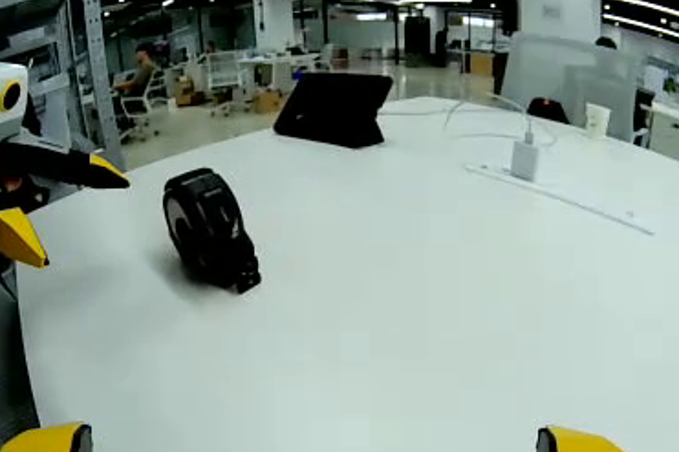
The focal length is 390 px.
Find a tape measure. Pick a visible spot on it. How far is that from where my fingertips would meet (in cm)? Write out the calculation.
Where the fingertips would meet: pixel (327, 417), depth ~ 12.5 cm
Tape measure: pixel (209, 226), depth ~ 29.1 cm
Ahead = object depth - fingertip depth = 29.1 - 12.5 = 16.6 cm
Right of the fingertips ~ -8.6 cm
Down from the fingertips ~ -7.3 cm
Straight-line distance = sqrt(ahead**2 + right**2 + down**2) = sqrt(16.6**2 + (-8.6)**2 + (-7.3)**2) = 20.1 cm
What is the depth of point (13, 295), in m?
0.322
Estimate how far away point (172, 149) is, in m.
3.187
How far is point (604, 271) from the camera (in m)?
0.295
